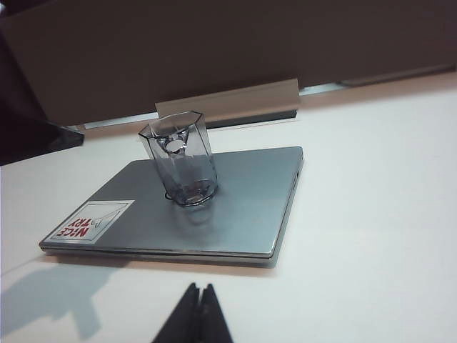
- For alignment with the laptop, would you move the gripper left or right?
- right
- Is the cup to the gripper's left or to its right?
- left
- how far do I still have to push forward to be even with the laptop
(Unit: centimeters)
- 24 cm
